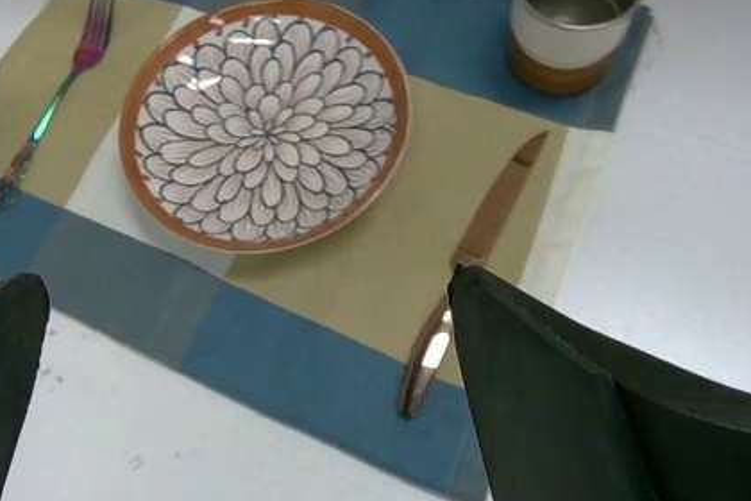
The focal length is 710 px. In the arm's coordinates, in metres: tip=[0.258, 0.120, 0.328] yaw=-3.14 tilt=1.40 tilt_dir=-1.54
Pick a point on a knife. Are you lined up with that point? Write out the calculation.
Knife: pixel (476, 244)
Where the gripper would land if it went straight down: (348, 485)
Offset right in the picture ≈ 0.090 m
Offset up in the picture ≈ 0.141 m
Picture right, in the arm's axes = (cos(yaw), sin(yaw)) = (cos(-3.14), sin(-3.14)) = (-1.000, -0.002)
Picture up, in the arm's axes = (-sin(yaw), cos(yaw)) = (0.002, -1.000)
Move = offset right × picture right + offset up × picture up = 0.090 × (-1.000, -0.002) + 0.141 × (0.002, -1.000) = (-0.090, -0.141) m
Target = tip + move = (0.258, 0.120) + (-0.090, -0.141) = (0.168, -0.021) m
Length of the move = √((-0.090)² + (-0.141)²) = 0.167 m
Lined up (within 0.02 m)? 0.167 ≥ 0.02, so no
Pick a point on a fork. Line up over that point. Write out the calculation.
Fork: pixel (4, 194)
Where the gripper would land if it went straight down: (348, 485)
Offset right in the picture ≈ -0.247 m
Offset up in the picture ≈ 0.209 m
Picture right, in the arm's axes = (cos(yaw), sin(yaw)) = (cos(-3.14), sin(-3.14)) = (-1.000, -0.002)
Picture up, in the arm's axes = (-sin(yaw), cos(yaw)) = (0.002, -1.000)
Move = offset right × picture right + offset up × picture up = -0.247 × (-1.000, -0.002) + 0.209 × (0.002, -1.000) = (0.247, -0.209) m
Target = tip + move = (0.258, 0.120) + (0.247, -0.209) = (0.505, -0.089) m
Length of the move = √(0.247² + (-0.209)²) = 0.324 m
Already lined up (within 0.02 m)? 0.324 ≥ 0.02, so no
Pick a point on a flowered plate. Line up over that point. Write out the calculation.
Flowered plate: pixel (265, 117)
Where the gripper would land if it went straight down: (348, 485)
Offset right in the picture ≈ -0.046 m
Offset up in the picture ≈ 0.250 m
Picture right, in the arm's axes = (cos(yaw), sin(yaw)) = (cos(-3.14), sin(-3.14)) = (-1.000, -0.002)
Picture up, in the arm's axes = (-sin(yaw), cos(yaw)) = (0.002, -1.000)
Move = offset right × picture right + offset up × picture up = -0.046 × (-1.000, -0.002) + 0.250 × (0.002, -1.000) = (0.046, -0.250) m
Target = tip + move = (0.258, 0.120) + (0.046, -0.250) = (0.304, -0.130) m
Length of the move = √(0.046² + (-0.250)²) = 0.254 m
Already lined up (within 0.02 m)? 0.254 ≥ 0.02, so no
